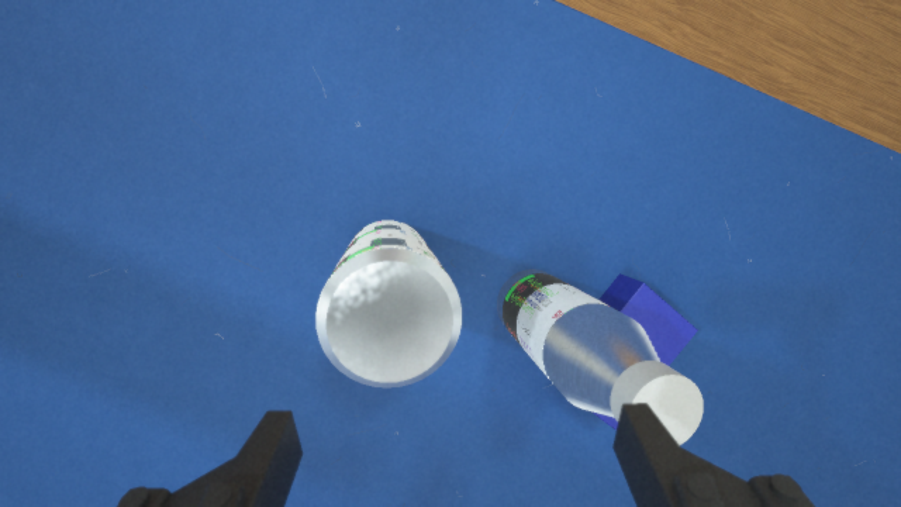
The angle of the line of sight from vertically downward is 12 deg.
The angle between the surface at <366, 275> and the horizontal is 1 deg.
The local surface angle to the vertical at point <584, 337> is 21 deg.
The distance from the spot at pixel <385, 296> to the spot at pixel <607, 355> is 3.8 inches.
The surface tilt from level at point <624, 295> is 89 deg.
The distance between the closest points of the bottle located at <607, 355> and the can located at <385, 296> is 2.1 inches.
